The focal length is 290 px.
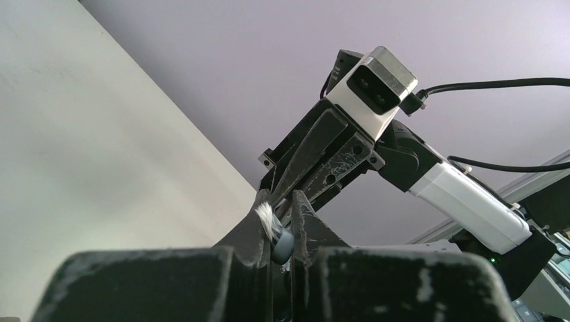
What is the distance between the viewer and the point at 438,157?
1.074 ft

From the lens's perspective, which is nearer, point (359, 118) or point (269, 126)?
point (359, 118)

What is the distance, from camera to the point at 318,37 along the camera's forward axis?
0.645 metres

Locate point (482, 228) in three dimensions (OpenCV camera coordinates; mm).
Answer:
(257, 87, 375)

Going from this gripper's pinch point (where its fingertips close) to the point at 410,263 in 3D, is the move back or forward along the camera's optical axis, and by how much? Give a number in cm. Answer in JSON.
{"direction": "back", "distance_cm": 11.6}

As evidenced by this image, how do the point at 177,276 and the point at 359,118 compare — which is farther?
the point at 359,118

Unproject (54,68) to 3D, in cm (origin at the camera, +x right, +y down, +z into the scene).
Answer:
(-38.0, -15.5, 46.9)

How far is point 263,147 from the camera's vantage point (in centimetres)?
74.2

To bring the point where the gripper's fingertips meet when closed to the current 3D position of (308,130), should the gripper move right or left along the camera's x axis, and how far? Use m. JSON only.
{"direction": "right", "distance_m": 0.021}

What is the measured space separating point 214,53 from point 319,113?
0.532 metres

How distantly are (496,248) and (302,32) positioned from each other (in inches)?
21.41

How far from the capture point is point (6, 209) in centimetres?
29.9

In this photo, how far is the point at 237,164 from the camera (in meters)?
0.766

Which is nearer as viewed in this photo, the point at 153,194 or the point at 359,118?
the point at 359,118

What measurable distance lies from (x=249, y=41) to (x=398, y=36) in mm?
333

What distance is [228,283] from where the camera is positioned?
32 mm

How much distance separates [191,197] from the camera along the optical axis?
0.527 m

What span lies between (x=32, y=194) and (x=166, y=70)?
0.469 m

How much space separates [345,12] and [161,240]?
575 millimetres

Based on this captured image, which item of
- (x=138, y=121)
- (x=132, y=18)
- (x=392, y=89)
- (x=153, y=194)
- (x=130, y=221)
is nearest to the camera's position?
(x=392, y=89)

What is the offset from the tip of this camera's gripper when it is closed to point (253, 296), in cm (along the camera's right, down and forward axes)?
(-0.4, 0.6, -9.8)

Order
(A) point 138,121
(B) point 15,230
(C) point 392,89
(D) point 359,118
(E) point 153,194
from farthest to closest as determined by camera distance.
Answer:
(A) point 138,121 > (E) point 153,194 > (B) point 15,230 > (D) point 359,118 > (C) point 392,89

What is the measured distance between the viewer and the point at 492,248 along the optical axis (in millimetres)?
388

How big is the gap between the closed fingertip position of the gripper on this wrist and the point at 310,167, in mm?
88

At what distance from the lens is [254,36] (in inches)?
26.04

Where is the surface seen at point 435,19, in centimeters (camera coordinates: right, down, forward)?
(31.2, -30.1, 60.1)

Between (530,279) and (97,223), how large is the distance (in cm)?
56.9
